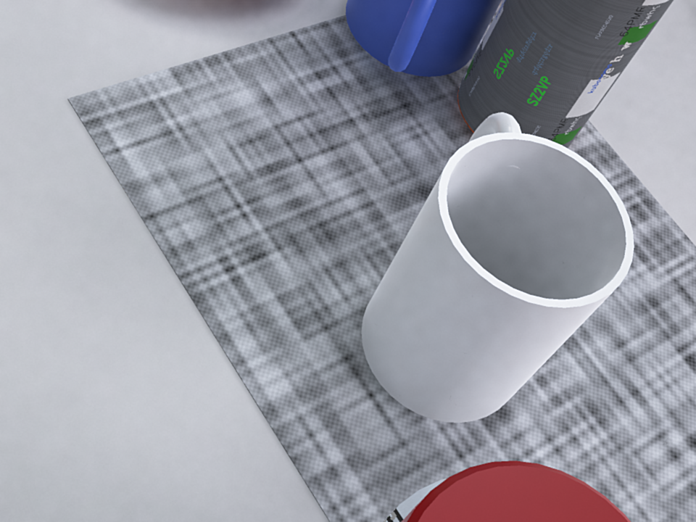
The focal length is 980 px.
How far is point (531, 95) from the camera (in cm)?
46.2
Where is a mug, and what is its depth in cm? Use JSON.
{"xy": [521, 237], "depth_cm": 41.3}
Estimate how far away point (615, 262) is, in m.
0.36
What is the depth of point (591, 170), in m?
0.37
